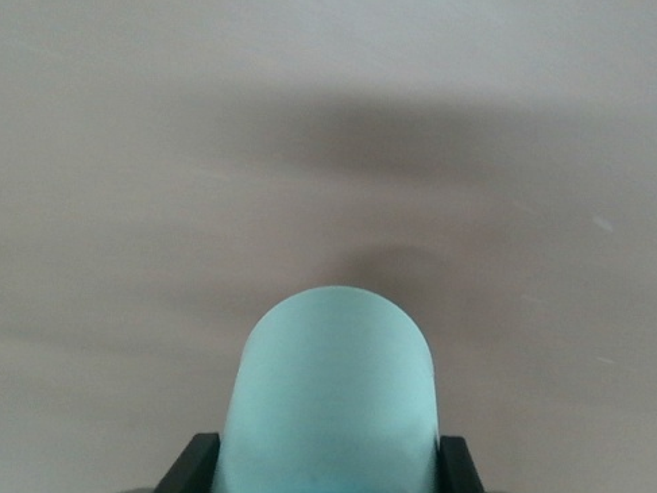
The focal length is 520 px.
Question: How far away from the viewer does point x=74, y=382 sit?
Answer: 0.321 meters, roughly.

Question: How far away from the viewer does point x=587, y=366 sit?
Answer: 0.276 meters, roughly.

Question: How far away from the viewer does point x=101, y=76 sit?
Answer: 0.259 meters, roughly.

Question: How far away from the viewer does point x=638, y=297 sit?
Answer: 0.260 meters, roughly.

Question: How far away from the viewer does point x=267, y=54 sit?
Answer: 0.246 meters, roughly.

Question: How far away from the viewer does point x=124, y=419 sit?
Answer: 0.326 meters, roughly.

